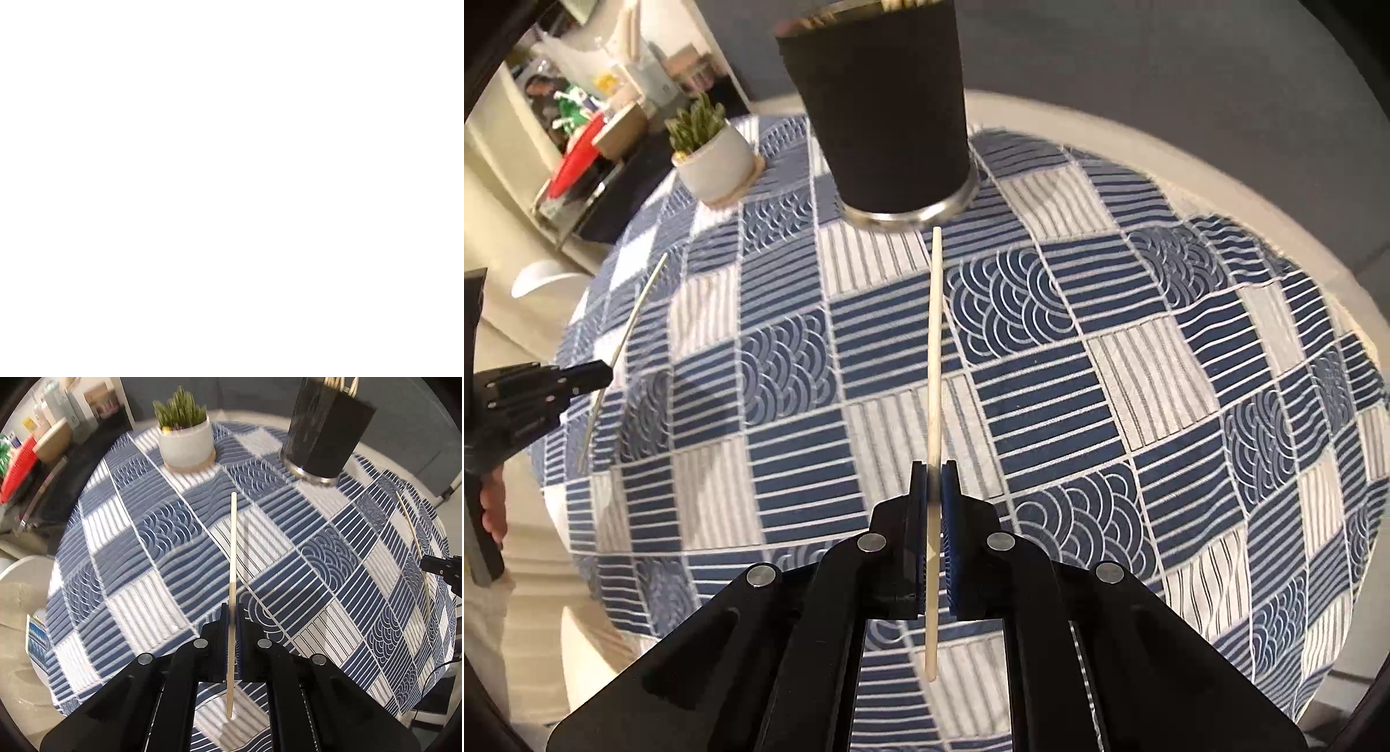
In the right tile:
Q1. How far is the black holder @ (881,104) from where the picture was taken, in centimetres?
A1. 15.9 cm

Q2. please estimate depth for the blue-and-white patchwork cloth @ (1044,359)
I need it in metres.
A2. 0.212 m

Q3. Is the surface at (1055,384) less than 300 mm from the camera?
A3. Yes

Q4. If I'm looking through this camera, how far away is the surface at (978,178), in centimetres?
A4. 26.5 cm

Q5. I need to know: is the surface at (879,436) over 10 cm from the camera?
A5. Yes

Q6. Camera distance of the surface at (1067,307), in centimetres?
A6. 22.0 cm

